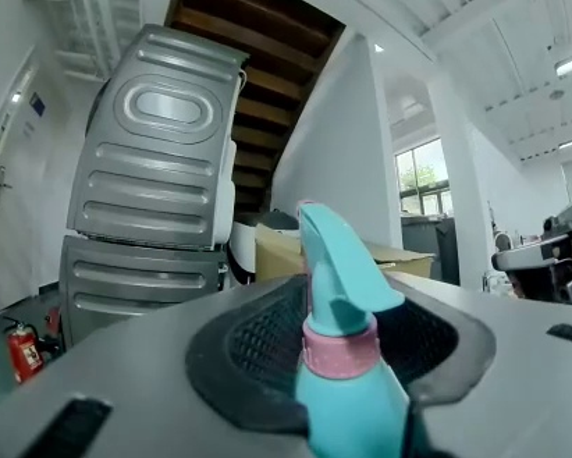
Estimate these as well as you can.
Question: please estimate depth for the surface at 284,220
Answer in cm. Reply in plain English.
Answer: From the lens, the surface at 284,220 is about 154.5 centimeters away.

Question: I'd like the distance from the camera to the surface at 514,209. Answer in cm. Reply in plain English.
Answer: Measured from the camera, the surface at 514,209 is 344.3 centimeters away.

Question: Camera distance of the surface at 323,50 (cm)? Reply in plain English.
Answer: From where the picture was taken, the surface at 323,50 is about 131.2 centimeters away.

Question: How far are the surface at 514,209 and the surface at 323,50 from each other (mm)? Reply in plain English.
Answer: A straight line from the surface at 514,209 to the surface at 323,50 would be 5970 millimeters long.

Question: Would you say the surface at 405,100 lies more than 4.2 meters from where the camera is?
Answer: no

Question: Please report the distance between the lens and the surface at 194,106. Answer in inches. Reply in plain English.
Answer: Looking through the camera, the surface at 194,106 is about 27.1 inches away.

